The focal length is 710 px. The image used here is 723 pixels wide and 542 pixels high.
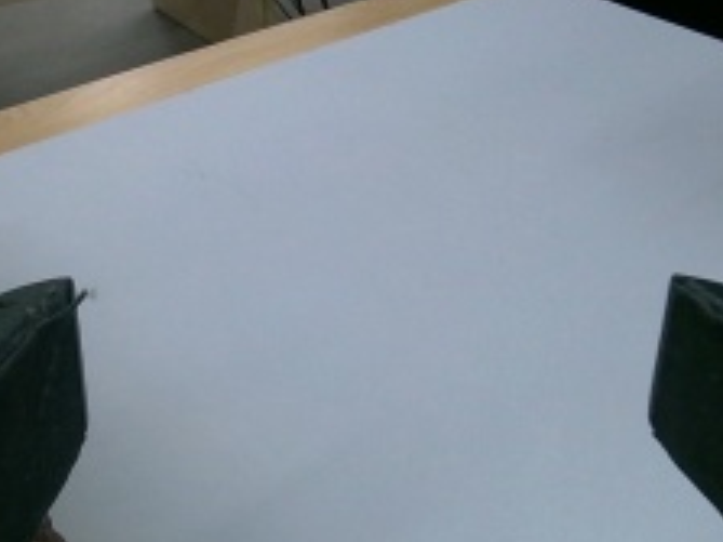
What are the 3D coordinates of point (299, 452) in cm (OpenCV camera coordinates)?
(-2.5, 7.2, 27.6)

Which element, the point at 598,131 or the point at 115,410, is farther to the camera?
the point at 598,131

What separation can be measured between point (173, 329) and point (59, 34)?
187.7 centimetres

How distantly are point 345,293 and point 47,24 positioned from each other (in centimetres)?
196.4

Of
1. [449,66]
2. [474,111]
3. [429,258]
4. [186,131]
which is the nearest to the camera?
[429,258]

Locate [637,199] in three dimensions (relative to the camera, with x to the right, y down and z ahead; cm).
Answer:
(15.7, -4.1, 42.1)

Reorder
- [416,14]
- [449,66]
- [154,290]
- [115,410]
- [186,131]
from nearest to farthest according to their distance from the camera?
1. [115,410]
2. [154,290]
3. [186,131]
4. [449,66]
5. [416,14]

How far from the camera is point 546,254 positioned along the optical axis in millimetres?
379

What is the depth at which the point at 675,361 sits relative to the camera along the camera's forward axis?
96mm

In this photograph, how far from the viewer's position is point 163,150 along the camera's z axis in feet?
1.421

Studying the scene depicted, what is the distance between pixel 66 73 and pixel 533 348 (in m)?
1.708

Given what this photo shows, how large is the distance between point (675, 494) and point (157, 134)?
0.350m

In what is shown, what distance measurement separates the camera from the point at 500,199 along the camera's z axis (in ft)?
1.358

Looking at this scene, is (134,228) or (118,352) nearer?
(118,352)

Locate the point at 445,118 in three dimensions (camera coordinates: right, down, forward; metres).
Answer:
(0.055, -0.103, 0.482)

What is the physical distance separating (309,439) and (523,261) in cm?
15.7

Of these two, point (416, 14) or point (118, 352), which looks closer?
point (118, 352)

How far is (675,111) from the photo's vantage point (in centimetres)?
50.4

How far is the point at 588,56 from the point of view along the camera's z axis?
56.8 cm

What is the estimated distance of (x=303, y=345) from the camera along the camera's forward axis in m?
0.319

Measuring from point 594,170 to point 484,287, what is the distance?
136 millimetres

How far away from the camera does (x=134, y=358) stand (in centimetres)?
30.6

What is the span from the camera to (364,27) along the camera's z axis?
2.037 feet
